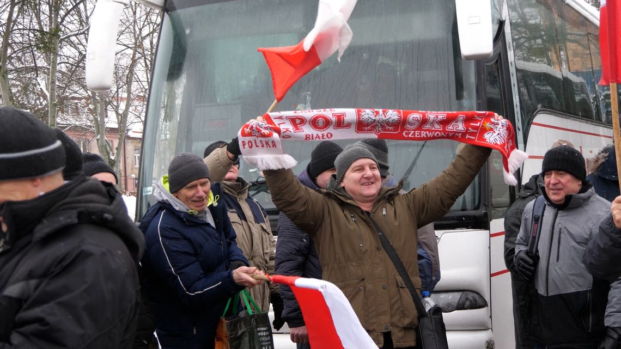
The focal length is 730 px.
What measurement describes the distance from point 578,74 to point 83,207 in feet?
24.4

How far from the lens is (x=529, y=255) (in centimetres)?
436

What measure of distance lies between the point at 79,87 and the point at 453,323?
22.7 meters

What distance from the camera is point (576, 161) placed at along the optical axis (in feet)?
14.2

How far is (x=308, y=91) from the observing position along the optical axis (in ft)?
18.0

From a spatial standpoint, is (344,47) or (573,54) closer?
(344,47)

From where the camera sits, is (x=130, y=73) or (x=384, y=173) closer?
(x=384, y=173)

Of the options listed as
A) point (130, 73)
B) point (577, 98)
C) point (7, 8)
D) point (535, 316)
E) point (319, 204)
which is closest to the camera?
point (319, 204)

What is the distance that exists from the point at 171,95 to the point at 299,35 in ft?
3.69

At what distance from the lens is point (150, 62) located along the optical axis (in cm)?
2320

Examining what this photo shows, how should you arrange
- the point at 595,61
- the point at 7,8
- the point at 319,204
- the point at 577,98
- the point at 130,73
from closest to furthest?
the point at 319,204, the point at 577,98, the point at 595,61, the point at 7,8, the point at 130,73

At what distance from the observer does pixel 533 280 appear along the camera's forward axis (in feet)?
14.3

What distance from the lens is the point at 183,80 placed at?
5766 millimetres

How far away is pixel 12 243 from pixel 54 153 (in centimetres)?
28

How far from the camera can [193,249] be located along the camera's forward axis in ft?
11.6

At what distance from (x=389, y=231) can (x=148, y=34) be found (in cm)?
1846

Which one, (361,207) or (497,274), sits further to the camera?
(497,274)

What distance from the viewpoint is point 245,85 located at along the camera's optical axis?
5.59m

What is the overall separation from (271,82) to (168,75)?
2.88 ft

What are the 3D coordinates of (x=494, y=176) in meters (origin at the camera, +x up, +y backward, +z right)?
(-0.01, -5.31, 1.34)

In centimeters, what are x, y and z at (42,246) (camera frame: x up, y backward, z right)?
(-21, -206, -76)

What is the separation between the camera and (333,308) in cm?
315

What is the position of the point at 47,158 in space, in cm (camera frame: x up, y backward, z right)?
(5, -210, -76)
